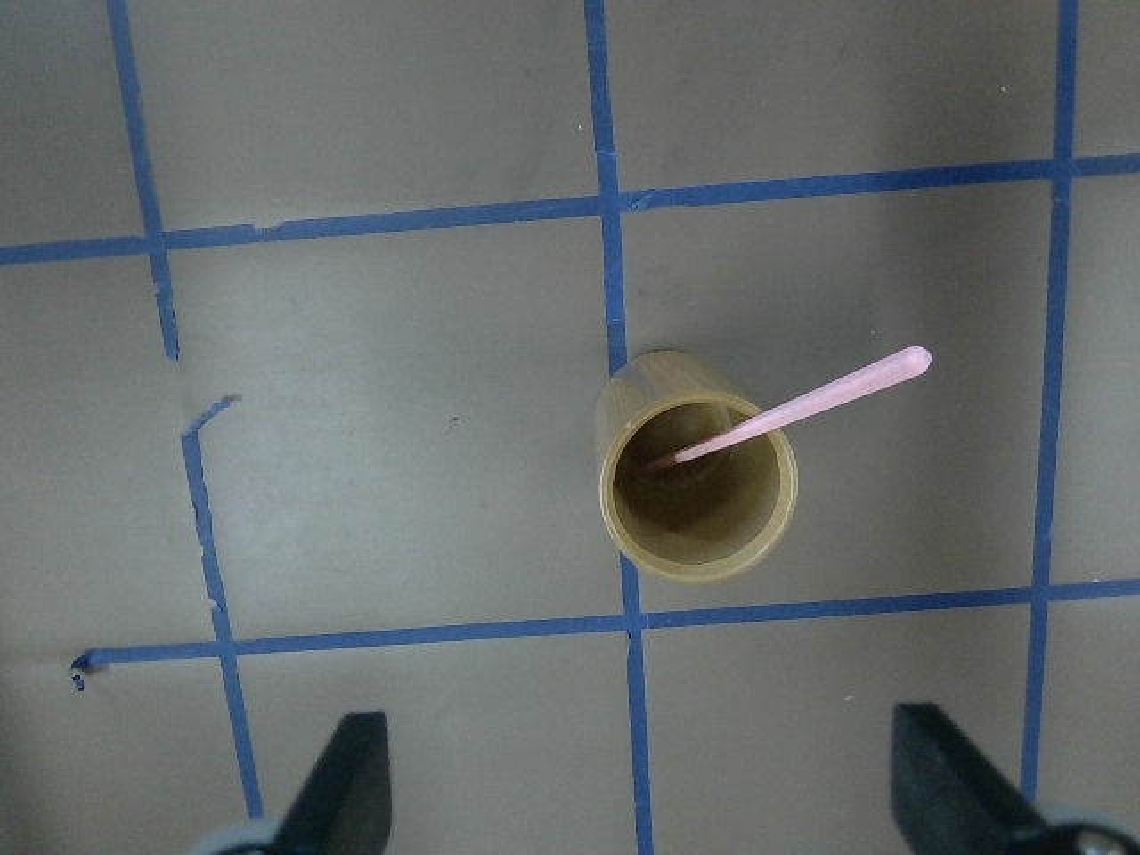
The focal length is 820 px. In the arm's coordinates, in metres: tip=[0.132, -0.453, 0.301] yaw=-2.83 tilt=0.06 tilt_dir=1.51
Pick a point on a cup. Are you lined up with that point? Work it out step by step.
Cup: at (702, 521)
Going straight down, the gripper lands at: (614, 502)
Gap right in the image: about 0.044 m
Gap up in the image: about -0.025 m
Image right, in the arm's axes = (cos(yaw), sin(yaw)) = (cos(-2.83), sin(-2.83)) = (-0.952, -0.307)
Image up, in the arm's axes = (-sin(yaw), cos(yaw)) = (0.307, -0.952)
Move = gap right * image right + gap up * image up = 0.044 * (-0.952, -0.307) + (-0.025) * (0.307, -0.952) = (-0.050, 0.010) m
Goal = tip + move = (0.132, -0.453) + (-0.050, 0.010) = (0.082, -0.443) m
Length of the move = sqrt((-0.050)^2 + 0.010^2) = 0.051 m
Lined up (within 0.02 m)? 0.051 >= 0.02, so no
